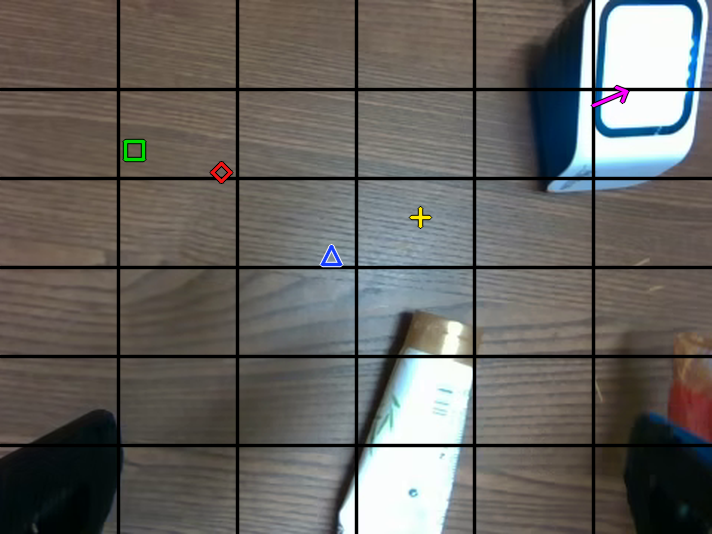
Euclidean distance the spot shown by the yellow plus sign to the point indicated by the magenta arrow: 0.157 m
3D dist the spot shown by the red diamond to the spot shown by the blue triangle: 0.096 m
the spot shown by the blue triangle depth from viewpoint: 0.345 m
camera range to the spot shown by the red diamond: 0.340 m
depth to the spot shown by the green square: 0.334 m
